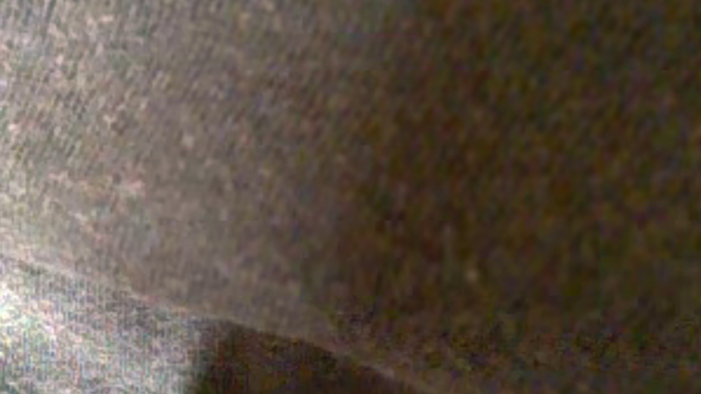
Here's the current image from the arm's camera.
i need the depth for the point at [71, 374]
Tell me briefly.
The camera is separated from the point at [71, 374] by 0.092 metres.
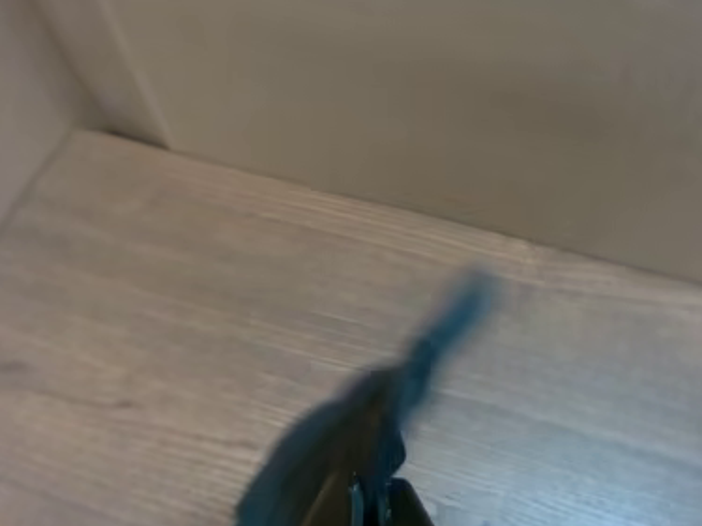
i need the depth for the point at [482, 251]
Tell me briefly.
The camera is separated from the point at [482, 251] by 0.565 metres.
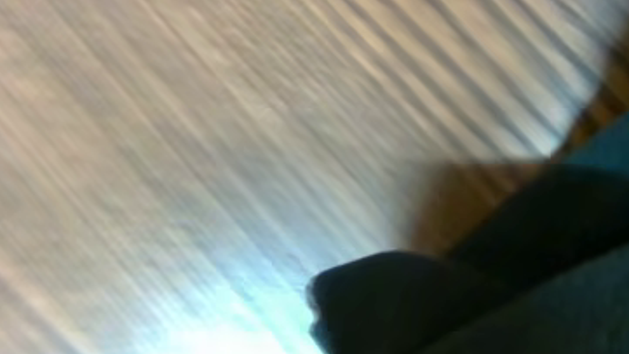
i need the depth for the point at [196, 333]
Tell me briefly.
The camera is separated from the point at [196, 333] by 0.165 metres.
